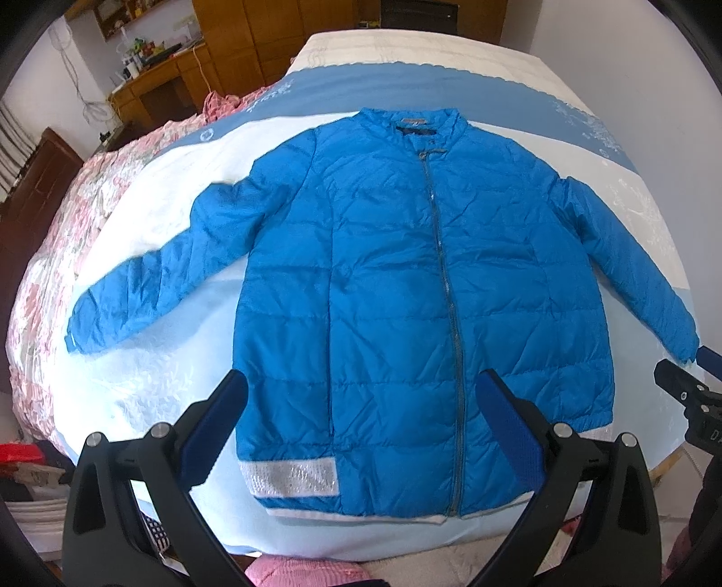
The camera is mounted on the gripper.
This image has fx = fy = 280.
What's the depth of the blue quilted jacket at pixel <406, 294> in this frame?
About 29.1 centimeters.
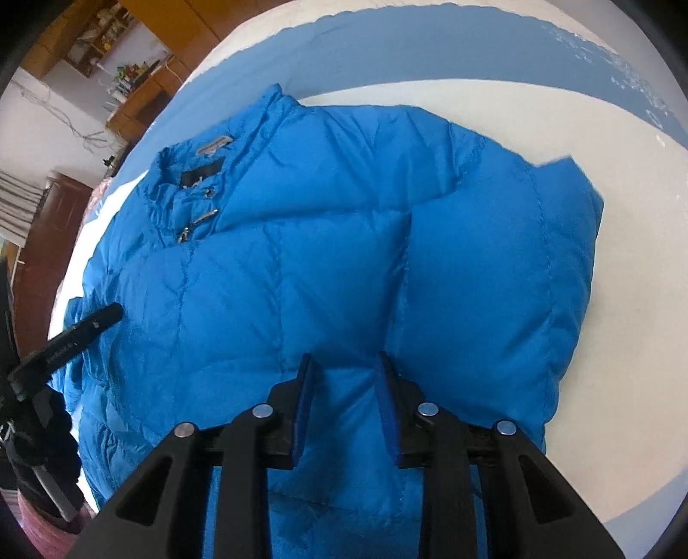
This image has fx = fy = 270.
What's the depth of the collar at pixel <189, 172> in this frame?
About 20.1 centimeters.
